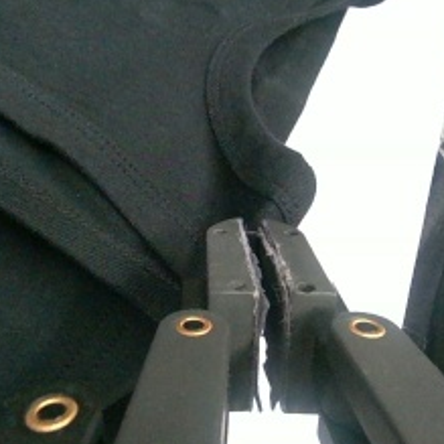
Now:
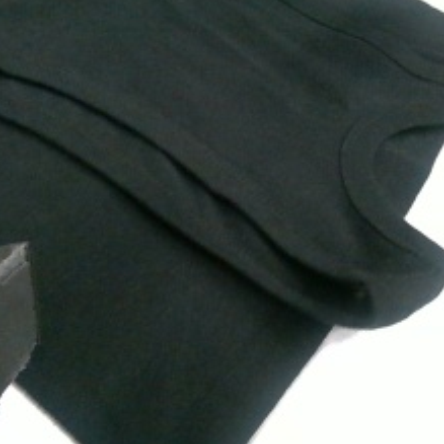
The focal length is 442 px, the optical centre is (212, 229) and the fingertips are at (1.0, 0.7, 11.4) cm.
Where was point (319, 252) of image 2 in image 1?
[173, 214]
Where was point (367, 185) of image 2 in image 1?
[239, 112]
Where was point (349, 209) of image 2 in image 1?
[213, 148]
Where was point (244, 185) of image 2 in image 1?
[76, 124]
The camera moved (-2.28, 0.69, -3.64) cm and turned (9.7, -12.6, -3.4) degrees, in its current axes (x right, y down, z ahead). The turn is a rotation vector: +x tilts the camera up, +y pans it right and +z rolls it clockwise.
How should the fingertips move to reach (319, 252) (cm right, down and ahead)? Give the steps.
Match in image 1: (173, 214)
Lens distortion: small
Without the rotation = (173, 214) rotated by (-9.7, 12.6, 3.4) degrees = (270, 290)
Shift in x = 270 − 319 = -49 px
Pixels from centre = 270 − 212 = 58 px
Depth = (focal length × move right − pixels from centre × move ahead) ÷ shift = (442 × (-2.28) − 58 × (-3.64)) ÷ (-49) = (-1007.76 − (-211.12)) ÷ (-49) = -796.64 ÷ (-49) = 16.3 cm
Right of the camera = (x − centre x) × depth ÷ focal length = (319 − 212) × 16.3 ÷ 442 = 3.9 cm
Down from the camera = (y − centre y) × depth ÷ focal length = (252 − 229) × 16.3 ÷ 442 = 0.8 cm
Offset = (right, down, depth) − fingertips = (3.9, 0.8, 16.3) − (1.0, 0.7, 11.4) = (2.9, 0.1, 4.9) cm
Would the fingertips close on that exact spot? no
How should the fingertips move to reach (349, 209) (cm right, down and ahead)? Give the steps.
Match in image 1: (213, 148)
Lens distortion: small
Without the rotation = (213, 148) rotated by (-9.7, 12.6, 3.4) degrees = (314, 226)
Shift in x = 314 − 349 = -35 px
Pixels from centre = 314 − 212 = 102 px
Depth = (focal length × move right − pixels from centre × move ahead) ÷ shift = (442 × (-2.28) − 102 × (-3.64)) ÷ (-35) = (-1007.76 − (-371.28)) ÷ (-35) = -636.48 ÷ (-35) = 18.2 cm
Right of the camera = (x − centre x) × depth ÷ focal length = (349 − 212) × 18.2 ÷ 442 = 5.6 cm
Down from the camera = (y − centre y) × depth ÷ focal length = (209 − 229) × 18.2 ÷ 442 = -0.8 cm
Offset = (right, down, depth) − fingertips = (5.6, -0.8, 18.2) − (1.0, 0.7, 11.4) = (4.6, -1.5, 6.8) cm
Would the fingertips close on that exact spot? no
